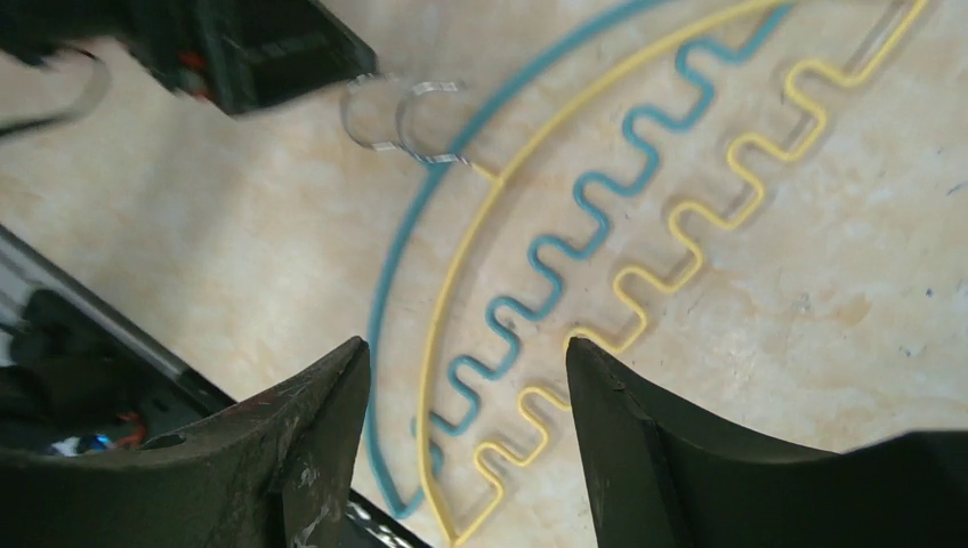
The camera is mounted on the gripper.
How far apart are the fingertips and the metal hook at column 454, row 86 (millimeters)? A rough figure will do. 223
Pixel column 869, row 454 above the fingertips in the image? no
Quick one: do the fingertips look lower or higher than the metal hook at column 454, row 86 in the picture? lower
